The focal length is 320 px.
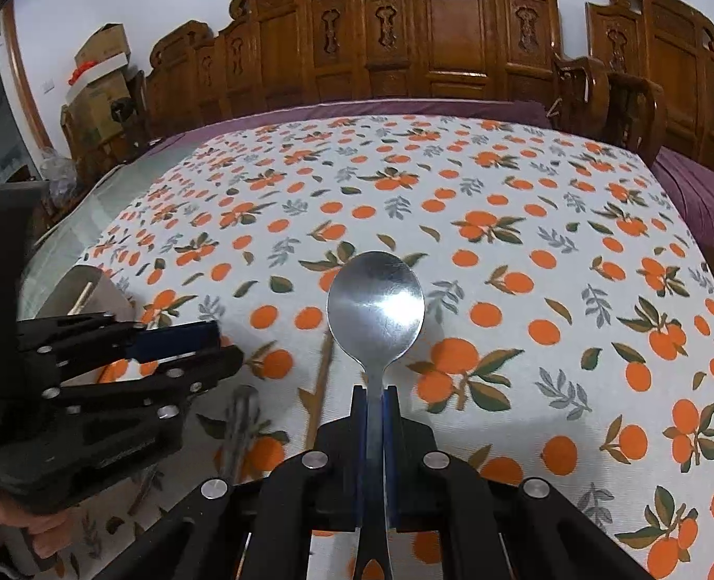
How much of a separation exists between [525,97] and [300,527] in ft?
3.81

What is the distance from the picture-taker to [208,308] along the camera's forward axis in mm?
237

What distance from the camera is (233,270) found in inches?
10.34

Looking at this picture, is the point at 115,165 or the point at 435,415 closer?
the point at 435,415

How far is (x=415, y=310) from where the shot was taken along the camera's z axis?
13.7cm

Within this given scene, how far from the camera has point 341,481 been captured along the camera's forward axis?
0.07 metres

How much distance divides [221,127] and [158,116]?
74.3 centimetres

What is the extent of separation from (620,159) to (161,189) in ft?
2.43

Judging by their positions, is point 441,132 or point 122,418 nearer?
point 122,418

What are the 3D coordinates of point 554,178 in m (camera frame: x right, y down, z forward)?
(0.213, -0.127, 0.291)

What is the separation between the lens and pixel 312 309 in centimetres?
21.6

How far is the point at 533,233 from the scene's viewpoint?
23.3 cm

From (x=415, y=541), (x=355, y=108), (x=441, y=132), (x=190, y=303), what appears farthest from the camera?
(x=355, y=108)

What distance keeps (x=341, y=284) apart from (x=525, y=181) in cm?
25.9

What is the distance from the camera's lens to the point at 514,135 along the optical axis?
15.06 inches

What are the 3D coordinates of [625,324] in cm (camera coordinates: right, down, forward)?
(17.9, 1.9, 16.0)

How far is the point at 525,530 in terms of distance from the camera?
0.164ft

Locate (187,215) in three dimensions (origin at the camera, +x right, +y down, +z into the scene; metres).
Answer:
(-0.218, -0.099, 0.367)

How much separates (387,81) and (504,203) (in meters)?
0.97

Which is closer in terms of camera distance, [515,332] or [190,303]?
[515,332]

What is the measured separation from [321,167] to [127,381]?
33.0 cm

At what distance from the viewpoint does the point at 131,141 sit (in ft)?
4.64

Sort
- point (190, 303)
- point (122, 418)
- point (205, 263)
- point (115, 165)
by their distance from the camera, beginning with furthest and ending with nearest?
point (115, 165) → point (205, 263) → point (190, 303) → point (122, 418)
